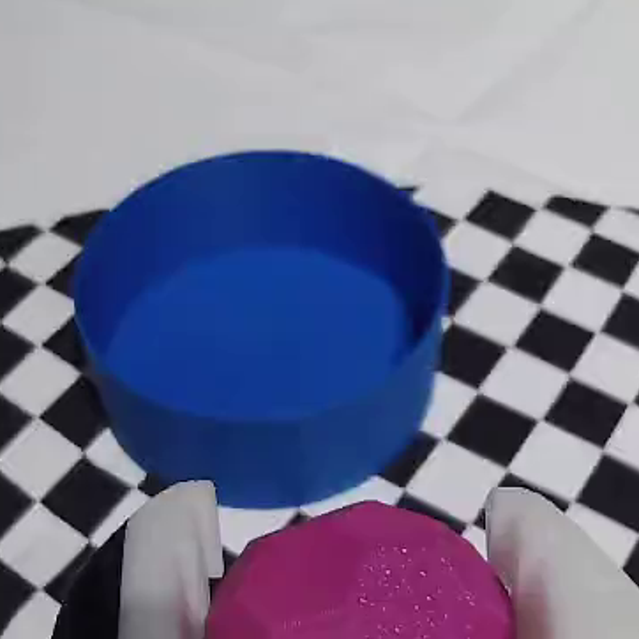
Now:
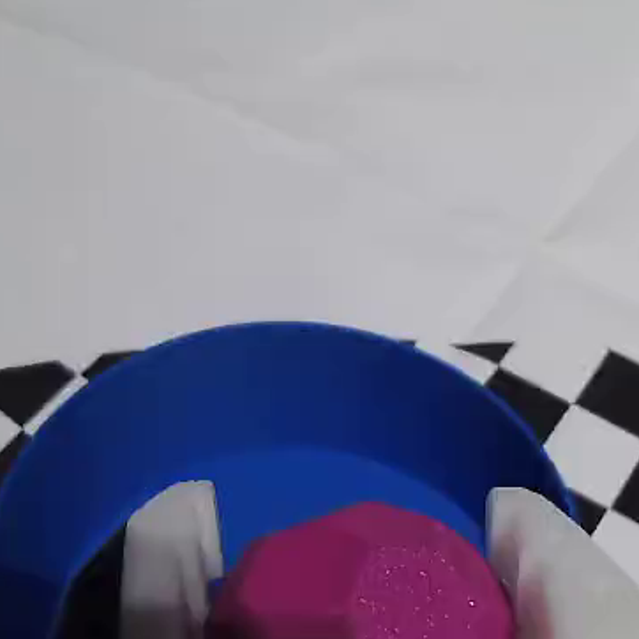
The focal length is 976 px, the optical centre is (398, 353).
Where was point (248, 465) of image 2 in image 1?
[247, 263]
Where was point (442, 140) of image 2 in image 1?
[380, 69]
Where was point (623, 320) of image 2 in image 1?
[504, 175]
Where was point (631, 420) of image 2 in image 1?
[505, 233]
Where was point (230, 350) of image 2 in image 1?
[237, 177]
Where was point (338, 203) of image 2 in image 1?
[306, 111]
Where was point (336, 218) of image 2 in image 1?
[305, 119]
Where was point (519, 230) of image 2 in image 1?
[433, 123]
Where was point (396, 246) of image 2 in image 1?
[346, 135]
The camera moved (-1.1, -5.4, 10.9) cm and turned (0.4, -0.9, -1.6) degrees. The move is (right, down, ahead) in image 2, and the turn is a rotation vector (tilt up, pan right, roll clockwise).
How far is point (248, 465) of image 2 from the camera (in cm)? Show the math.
Same point in image 1: (247, 263)
Lens distortion: small
Corrected for the turn = (247, 263) rotated by (-0.4, 0.9, 1.6) degrees = (265, 266)
Shift in y = 266 - 465 = -199 px
Pixels from centre = 266 - 353 = -87 px
Depth = (focal length × move down - pixels from centre × move ahead) / shift = (976 × (-5.4) - (-87) × 10.9) / (-199) = (-5270.4 - (-948.3)) / (-199) = -4322.1 / (-199) = 21.7 cm
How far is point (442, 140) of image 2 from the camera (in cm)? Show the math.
Same point in image 1: (380, 69)
Lens distortion: too large to triangulate
Estimated depth ≈ 29.0 cm
